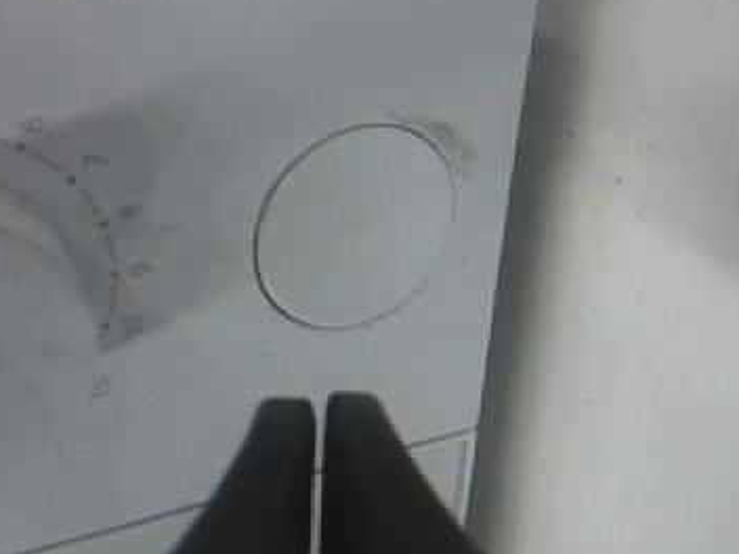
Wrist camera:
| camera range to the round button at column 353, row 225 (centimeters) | 16.4 |
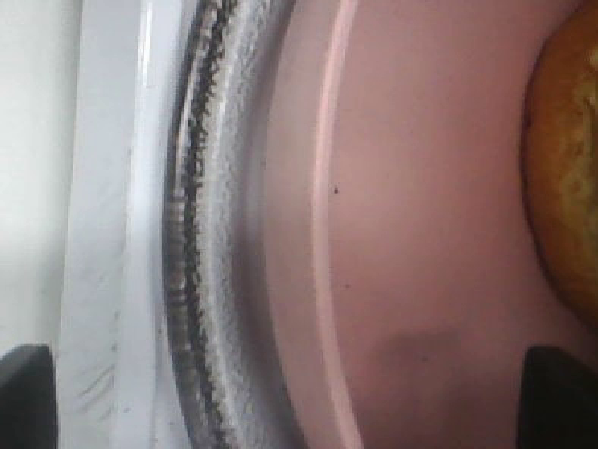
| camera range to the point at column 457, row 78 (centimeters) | 18.3 |
